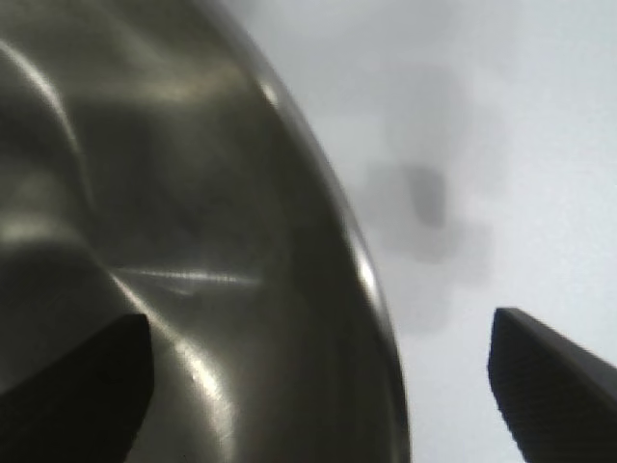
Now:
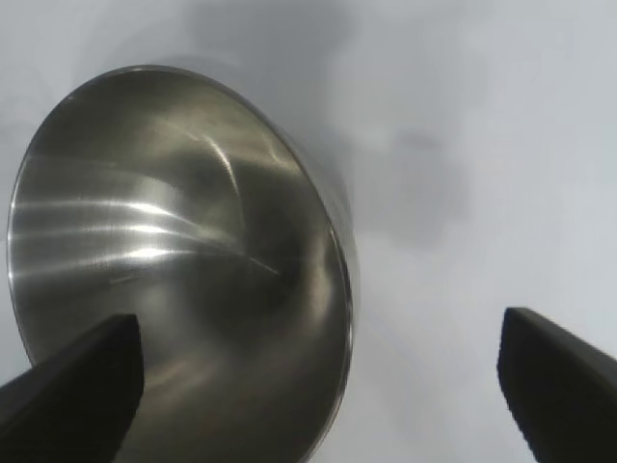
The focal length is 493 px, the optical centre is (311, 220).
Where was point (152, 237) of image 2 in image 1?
out of view
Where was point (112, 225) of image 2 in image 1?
out of view
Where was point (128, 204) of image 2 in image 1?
out of view
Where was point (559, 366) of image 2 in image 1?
on the gripper
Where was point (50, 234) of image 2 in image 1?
out of view
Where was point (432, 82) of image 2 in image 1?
out of view
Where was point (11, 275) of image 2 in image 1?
out of view
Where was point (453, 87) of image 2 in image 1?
out of view
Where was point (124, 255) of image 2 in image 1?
out of view
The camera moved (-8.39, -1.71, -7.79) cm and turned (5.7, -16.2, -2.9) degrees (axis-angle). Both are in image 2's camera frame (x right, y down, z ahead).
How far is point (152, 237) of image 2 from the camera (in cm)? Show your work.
Same point in image 1: out of view, so can't triangulate
Estimated depth ~ 29.2 cm
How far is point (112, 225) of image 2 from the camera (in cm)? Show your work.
Same point in image 1: out of view, so can't triangulate
Estimated depth ~ 27.6 cm
